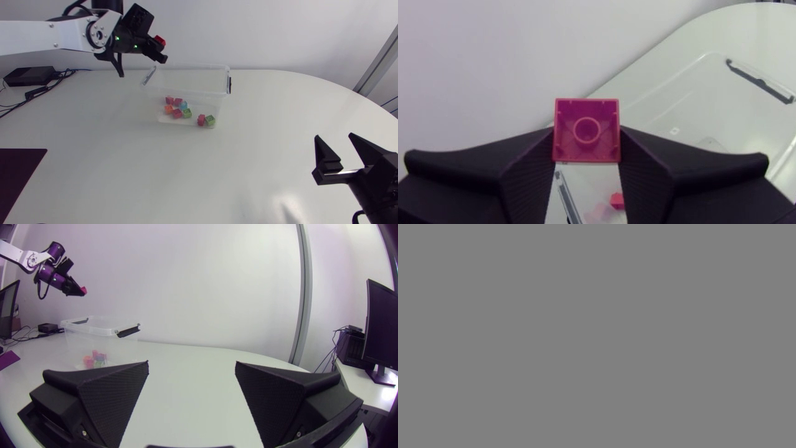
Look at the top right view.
If I'm looking through this camera, how far away is the surface at <493, 95>? ~44.6 cm
How much more distant than the red brick at <587, 130> is the container at <760, 122>? ~23.1 cm
Report the point-to-point distance between the red brick at <587, 130> and the container at <760, 122>. ~41.2 cm
Could you estimate how far the surface at <504, 46> is from the camera? ~40.4 cm
